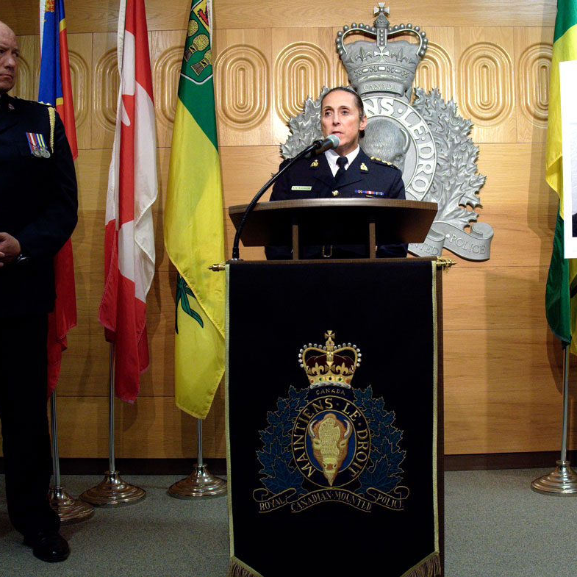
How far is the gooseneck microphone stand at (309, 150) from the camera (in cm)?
179.6
